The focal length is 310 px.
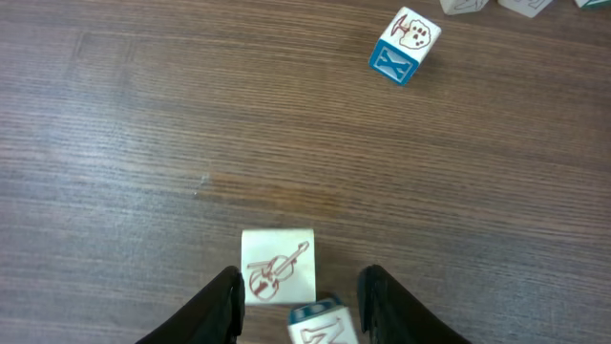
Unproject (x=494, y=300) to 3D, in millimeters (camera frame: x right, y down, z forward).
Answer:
(114, 77, 186)

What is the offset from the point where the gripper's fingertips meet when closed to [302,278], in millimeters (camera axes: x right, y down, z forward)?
(-1, 9, 29)

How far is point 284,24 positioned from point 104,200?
0.549 ft

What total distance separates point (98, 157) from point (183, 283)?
0.10 m

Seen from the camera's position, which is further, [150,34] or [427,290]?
[150,34]

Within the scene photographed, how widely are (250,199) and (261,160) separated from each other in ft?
0.09

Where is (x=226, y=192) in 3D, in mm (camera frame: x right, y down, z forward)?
(-49, 12, 192)

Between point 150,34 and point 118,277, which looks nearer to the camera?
point 118,277

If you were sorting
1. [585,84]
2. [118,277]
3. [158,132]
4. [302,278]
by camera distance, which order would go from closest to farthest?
1. [302,278]
2. [118,277]
3. [158,132]
4. [585,84]

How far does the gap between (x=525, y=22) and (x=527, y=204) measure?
0.464ft

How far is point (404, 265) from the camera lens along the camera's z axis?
18.8cm

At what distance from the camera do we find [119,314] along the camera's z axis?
0.17 meters

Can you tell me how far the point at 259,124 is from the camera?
20.4 cm

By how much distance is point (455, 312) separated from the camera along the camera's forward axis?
183mm

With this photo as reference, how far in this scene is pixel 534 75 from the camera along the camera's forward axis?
0.734ft

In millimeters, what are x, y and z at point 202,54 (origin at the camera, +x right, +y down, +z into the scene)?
(-71, -81, 213)

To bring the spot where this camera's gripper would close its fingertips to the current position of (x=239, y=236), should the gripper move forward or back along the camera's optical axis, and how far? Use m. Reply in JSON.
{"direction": "forward", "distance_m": 0.091}

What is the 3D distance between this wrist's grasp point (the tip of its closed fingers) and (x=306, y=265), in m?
0.03

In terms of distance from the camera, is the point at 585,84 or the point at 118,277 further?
the point at 585,84

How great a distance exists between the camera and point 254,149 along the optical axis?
200 mm

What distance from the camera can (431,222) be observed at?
195 mm

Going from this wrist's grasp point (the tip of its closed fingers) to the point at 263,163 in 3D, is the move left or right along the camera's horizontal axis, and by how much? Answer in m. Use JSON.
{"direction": "left", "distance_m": 0.026}

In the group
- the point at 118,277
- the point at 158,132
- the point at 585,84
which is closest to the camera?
the point at 118,277

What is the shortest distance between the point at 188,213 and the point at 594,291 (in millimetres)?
255

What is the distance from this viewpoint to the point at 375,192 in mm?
197

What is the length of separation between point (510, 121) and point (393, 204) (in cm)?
10.5

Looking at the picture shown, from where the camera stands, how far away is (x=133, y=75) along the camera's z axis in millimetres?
207
